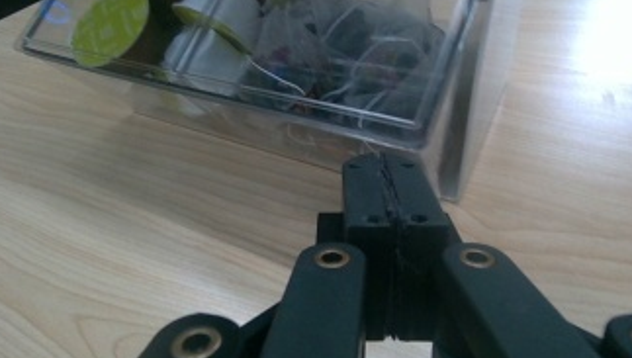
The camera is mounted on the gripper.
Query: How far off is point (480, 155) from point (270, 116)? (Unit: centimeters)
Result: 13 cm
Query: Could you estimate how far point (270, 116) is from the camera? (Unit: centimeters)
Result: 19 cm
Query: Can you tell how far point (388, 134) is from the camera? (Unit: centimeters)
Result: 16 cm
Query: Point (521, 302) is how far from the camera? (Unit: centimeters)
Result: 6 cm
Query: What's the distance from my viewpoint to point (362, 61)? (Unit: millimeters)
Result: 212 mm
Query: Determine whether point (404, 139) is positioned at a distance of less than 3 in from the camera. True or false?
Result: False
